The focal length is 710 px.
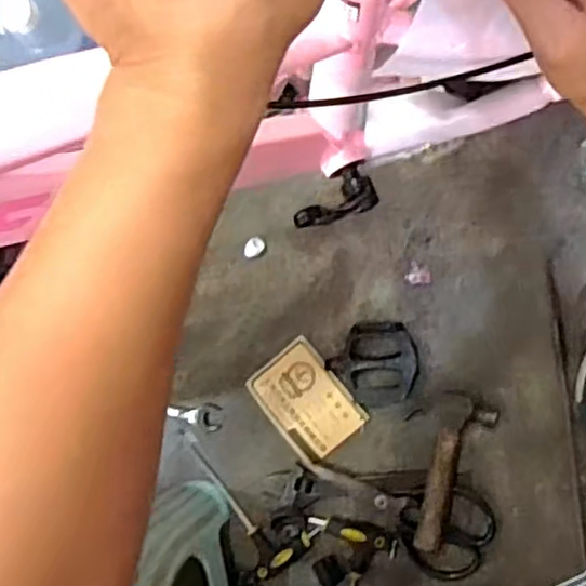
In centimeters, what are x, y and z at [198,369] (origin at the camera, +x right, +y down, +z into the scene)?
(-11.2, 9.4, 88.1)

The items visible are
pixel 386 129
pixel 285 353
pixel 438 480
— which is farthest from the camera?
pixel 285 353

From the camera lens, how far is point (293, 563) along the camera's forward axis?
844mm

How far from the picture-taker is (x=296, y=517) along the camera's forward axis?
2.748 feet

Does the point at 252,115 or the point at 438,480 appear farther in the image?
the point at 438,480

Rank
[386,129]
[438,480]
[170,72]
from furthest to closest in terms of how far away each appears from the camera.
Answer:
[438,480] > [386,129] > [170,72]

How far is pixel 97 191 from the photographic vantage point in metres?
0.246

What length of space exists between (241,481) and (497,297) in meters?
0.375

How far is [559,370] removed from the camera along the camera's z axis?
781mm

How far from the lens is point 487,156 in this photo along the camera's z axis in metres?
0.815

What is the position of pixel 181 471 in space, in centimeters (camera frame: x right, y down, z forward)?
(-13.6, 22.4, 89.8)

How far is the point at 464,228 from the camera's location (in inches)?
32.01

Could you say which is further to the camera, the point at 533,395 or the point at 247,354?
the point at 247,354

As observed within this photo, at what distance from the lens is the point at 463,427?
2.583ft

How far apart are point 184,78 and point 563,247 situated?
2.126 ft

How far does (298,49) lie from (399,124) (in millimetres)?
199

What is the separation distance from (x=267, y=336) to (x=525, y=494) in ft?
1.171

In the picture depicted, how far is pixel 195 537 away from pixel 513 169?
1.811ft

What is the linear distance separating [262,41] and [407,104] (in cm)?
36.0

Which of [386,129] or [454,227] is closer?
[386,129]

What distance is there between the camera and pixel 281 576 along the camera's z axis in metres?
0.852

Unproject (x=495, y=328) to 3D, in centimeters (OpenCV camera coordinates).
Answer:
(23.5, 4.1, 79.9)

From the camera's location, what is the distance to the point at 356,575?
32.75 inches
